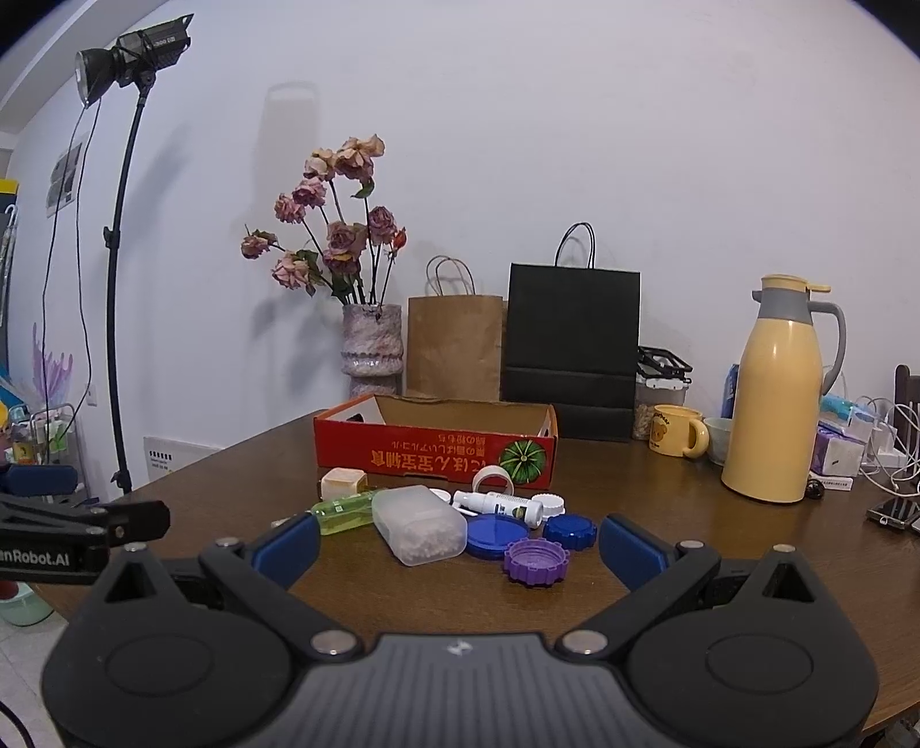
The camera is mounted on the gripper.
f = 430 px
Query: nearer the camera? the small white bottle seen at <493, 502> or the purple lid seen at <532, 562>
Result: The purple lid, it seems.
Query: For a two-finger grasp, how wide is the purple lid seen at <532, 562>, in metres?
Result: Somewhere near 0.052 metres.
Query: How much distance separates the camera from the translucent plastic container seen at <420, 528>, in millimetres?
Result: Close to 348 millimetres.
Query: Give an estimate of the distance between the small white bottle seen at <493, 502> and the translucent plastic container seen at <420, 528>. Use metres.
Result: It's about 0.111 metres.
